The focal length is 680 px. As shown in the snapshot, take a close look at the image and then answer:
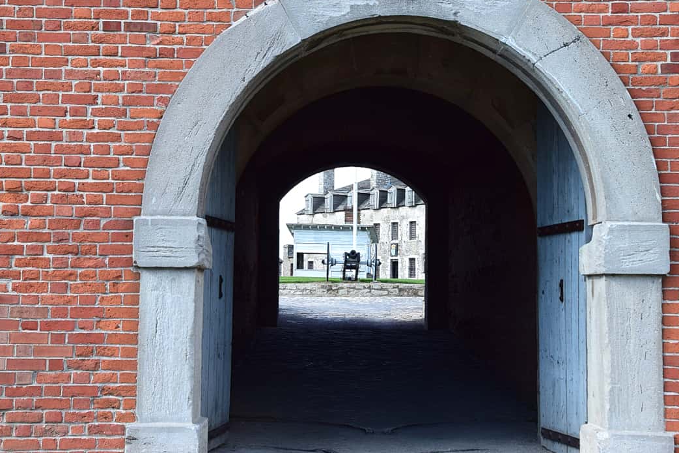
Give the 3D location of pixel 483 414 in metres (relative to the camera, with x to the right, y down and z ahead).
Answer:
(1.29, 1.69, 6.12)

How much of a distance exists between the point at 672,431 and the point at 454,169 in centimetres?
681

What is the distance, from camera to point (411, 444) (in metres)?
5.08

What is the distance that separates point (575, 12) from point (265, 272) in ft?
29.3

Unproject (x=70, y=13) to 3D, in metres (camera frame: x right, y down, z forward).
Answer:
(-1.65, -1.31, 4.17)

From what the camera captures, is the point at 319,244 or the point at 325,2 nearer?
the point at 325,2

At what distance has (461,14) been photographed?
14.0 ft

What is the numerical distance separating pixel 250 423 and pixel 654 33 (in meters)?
4.16

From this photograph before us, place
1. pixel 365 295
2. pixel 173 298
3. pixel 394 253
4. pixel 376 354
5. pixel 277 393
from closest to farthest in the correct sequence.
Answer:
pixel 173 298 < pixel 277 393 < pixel 376 354 < pixel 365 295 < pixel 394 253

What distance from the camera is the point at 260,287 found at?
1234 centimetres

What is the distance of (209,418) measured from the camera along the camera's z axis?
15.2ft

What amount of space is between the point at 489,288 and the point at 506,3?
197 inches

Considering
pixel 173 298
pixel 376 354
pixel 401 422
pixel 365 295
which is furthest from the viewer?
pixel 365 295

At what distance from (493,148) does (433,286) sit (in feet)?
14.6

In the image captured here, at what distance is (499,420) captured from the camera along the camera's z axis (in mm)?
5910

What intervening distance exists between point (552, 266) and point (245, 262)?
17.7 feet

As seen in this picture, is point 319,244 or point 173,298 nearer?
point 173,298

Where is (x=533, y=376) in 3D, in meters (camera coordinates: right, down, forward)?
(1.90, 1.47, 6.69)

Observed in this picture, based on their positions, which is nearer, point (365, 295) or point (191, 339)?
point (191, 339)

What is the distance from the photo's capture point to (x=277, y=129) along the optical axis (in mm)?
9161

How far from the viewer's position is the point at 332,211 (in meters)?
51.8

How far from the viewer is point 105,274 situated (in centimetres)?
409

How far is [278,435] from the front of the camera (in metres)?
5.29
